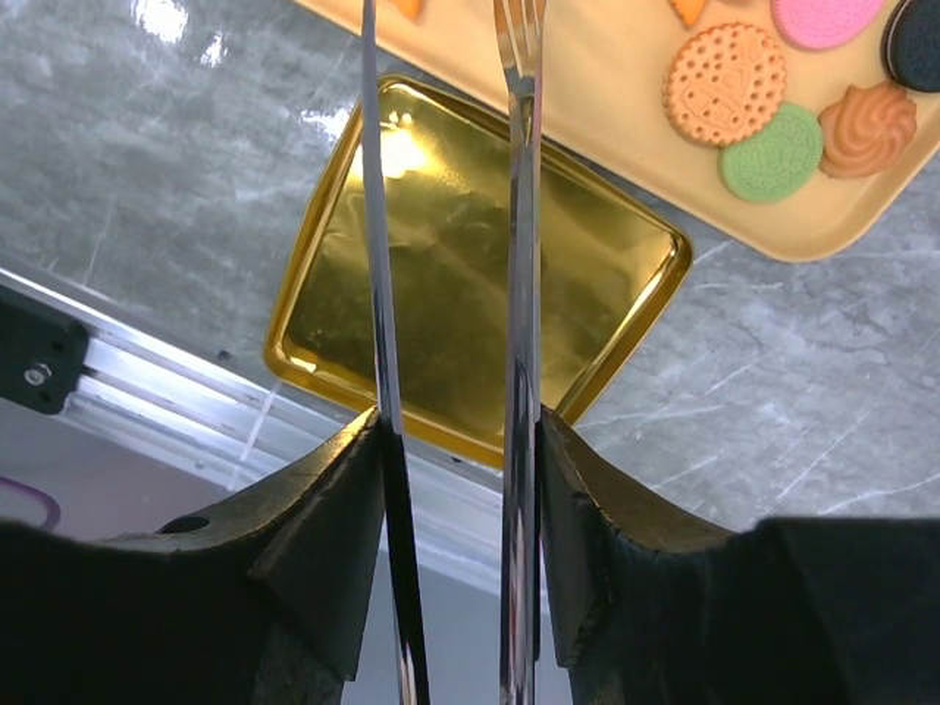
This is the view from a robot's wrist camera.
If I widen the canvas only on the side where the pink disc lies relative to the gripper, do I extend the right or left edge?
[1] right [2] left
Answer:
[1]
Reading the photo right to left like a line of Arabic text, do you come to the yellow tray at (614, 263) before or after the photo's centre?
[1] before [2] after
Answer:
[1]
